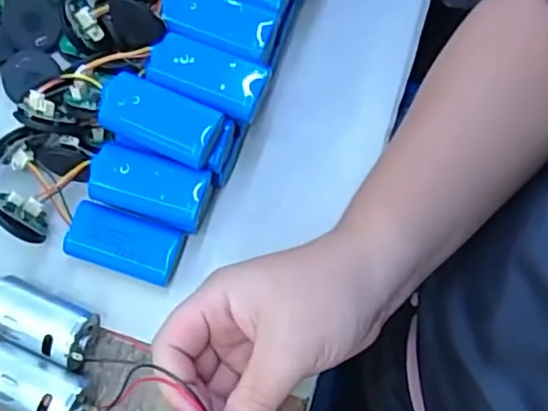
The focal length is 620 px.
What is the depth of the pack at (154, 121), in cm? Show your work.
Endpoints: (100, 96), (218, 143)
Real size ≈ 7.4 cm
Size in the image = √((218 − 100)² + (143 − 96)²) = 127 px
Distance from the camera = focal length × real size / size in the image = 620 × 7.4 / 127 = 36.1 cm
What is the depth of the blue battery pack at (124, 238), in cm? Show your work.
Endpoints: (69, 225), (178, 264)
Real size ≈ 7.1 cm
Size in the image = √((178 − 69)² + (264 − 225)²) = 116 px
Distance from the camera = focal length × real size / size in the image = 620 × 7.1 / 116 = 37.9 cm
